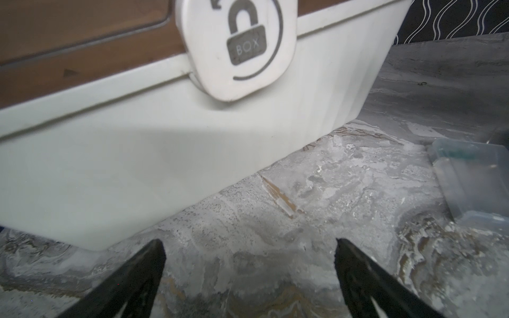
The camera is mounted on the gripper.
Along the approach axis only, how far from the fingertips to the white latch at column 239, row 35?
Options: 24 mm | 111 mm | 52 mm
24 mm
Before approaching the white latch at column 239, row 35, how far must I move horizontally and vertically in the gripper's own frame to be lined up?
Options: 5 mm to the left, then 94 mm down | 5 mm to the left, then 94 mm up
5 mm to the left, then 94 mm up
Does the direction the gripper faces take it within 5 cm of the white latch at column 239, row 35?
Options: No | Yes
No
